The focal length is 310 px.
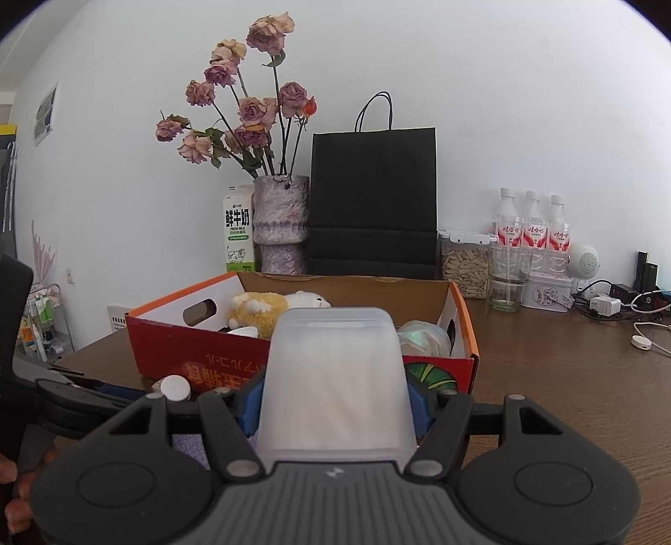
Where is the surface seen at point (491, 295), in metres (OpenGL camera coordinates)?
(0.286, 0.014, -0.526)

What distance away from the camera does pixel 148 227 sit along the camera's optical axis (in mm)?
896

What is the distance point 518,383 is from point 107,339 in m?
0.556

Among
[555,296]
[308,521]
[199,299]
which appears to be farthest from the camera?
[555,296]

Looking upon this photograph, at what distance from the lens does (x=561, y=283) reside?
1.558 feet

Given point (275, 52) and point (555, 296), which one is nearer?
point (275, 52)

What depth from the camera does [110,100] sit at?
2.694ft

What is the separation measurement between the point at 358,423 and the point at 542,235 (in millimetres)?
648

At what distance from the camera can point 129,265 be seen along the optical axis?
38.19 inches

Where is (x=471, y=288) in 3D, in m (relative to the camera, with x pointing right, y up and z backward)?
(0.262, 0.028, -0.567)

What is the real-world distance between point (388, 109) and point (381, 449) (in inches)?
27.59

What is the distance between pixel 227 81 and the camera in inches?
18.11

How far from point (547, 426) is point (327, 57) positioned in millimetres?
845

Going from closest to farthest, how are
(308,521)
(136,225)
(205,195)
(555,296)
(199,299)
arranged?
(308,521), (199,299), (555,296), (205,195), (136,225)

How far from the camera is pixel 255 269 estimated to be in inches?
28.51

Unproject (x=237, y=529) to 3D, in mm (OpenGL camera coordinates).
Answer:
(-16, -36, -38)

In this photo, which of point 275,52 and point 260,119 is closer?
point 275,52

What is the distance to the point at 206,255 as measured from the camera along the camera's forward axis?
849mm

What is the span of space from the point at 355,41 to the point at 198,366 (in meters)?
0.791

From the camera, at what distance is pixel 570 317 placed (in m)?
0.450

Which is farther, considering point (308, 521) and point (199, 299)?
point (199, 299)

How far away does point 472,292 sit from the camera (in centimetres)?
56.8

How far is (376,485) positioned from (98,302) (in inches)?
59.12
